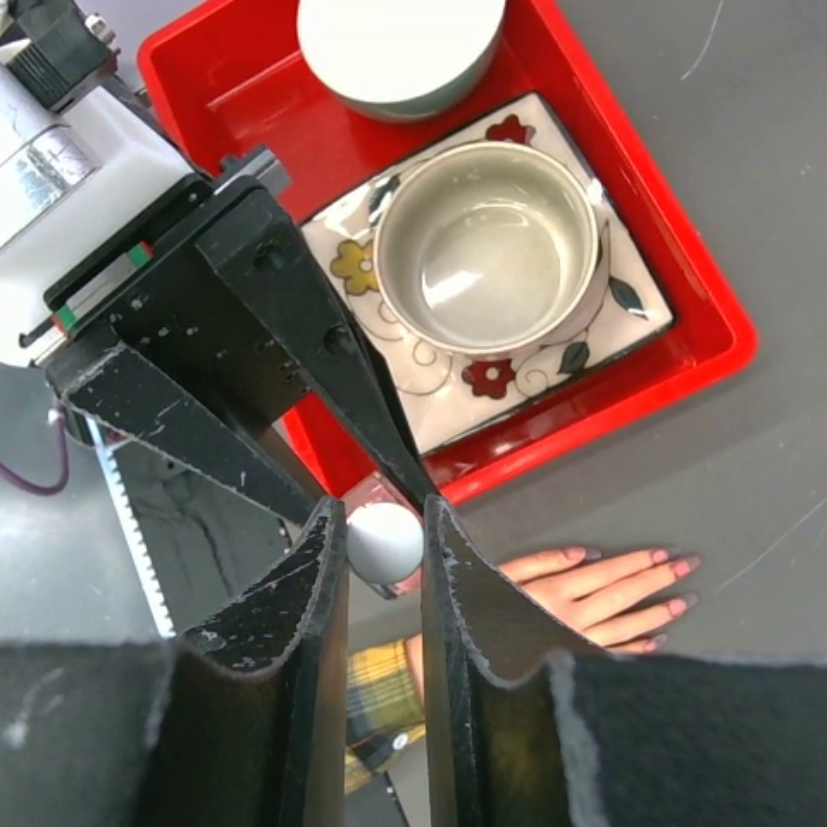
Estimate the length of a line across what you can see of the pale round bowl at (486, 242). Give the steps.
Actual size ~ 14.4 cm
Edges: (374, 249), (596, 249)
Size in the image = 596 - 374 = 222 px
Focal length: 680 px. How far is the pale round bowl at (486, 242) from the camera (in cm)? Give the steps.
Distance from the camera = focal length * actual size / size in the image = 680 * 14.4 / 222 = 44.1 cm
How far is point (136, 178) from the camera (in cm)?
15.5
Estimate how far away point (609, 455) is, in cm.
48.4
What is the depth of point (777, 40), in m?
0.50
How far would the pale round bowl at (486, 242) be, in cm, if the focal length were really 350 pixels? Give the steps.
Distance from the camera = focal length * actual size / size in the image = 350 * 14.4 / 222 = 22.7 cm
